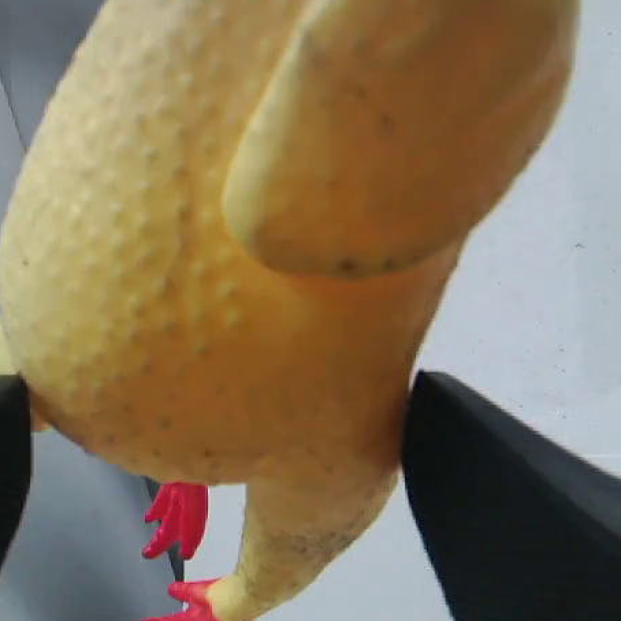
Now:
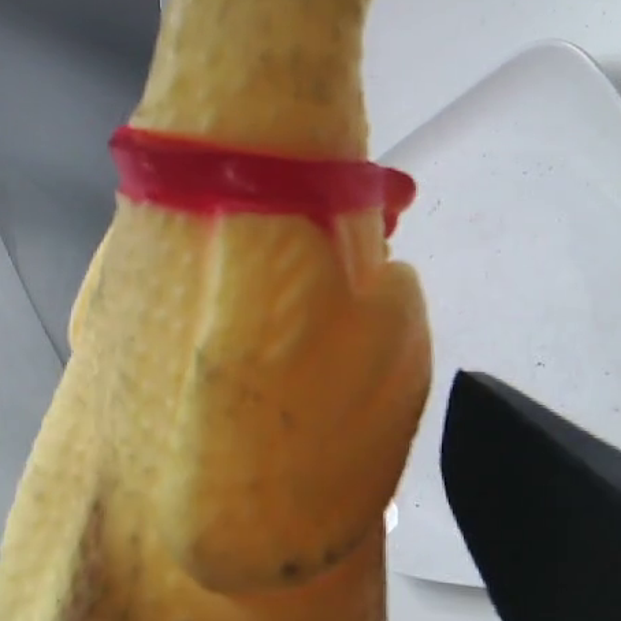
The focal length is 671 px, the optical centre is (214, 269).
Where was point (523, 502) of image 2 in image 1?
on the gripper
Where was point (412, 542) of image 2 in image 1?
hidden
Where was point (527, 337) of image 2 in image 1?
[571, 215]
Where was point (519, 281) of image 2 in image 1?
[576, 154]
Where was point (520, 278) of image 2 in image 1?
[578, 151]
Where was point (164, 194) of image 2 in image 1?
out of view
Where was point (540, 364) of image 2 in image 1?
[580, 245]
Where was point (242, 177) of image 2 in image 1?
out of view
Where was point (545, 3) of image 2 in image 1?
out of view
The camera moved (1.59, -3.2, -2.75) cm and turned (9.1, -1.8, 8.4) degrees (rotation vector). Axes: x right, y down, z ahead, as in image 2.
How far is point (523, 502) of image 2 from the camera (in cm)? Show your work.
In image 1: it moves with the camera, so can't triangulate
Depth ≈ 9.3 cm
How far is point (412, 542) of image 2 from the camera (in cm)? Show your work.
In image 1: hidden, so can't triangulate
Depth ≈ 38.5 cm
